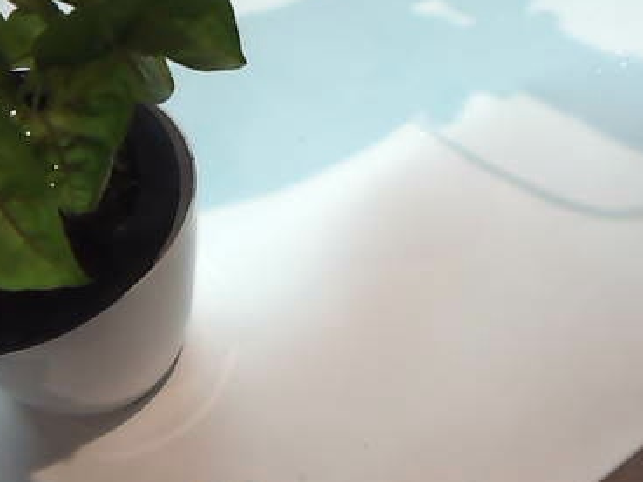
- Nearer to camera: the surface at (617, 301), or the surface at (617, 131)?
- The surface at (617, 301)
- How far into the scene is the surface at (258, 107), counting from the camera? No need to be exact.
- 51cm
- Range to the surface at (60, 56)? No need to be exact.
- 23cm
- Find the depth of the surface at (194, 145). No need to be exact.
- 49cm
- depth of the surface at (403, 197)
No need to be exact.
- 47cm
